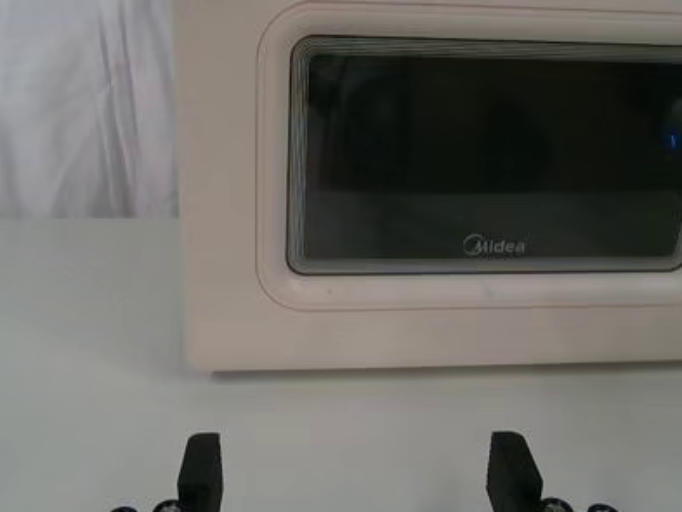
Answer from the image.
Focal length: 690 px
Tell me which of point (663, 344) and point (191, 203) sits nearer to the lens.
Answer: That's point (191, 203).
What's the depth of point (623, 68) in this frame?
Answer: 34.1 centimetres or so.
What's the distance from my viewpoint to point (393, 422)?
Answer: I'd say 37.8 centimetres.
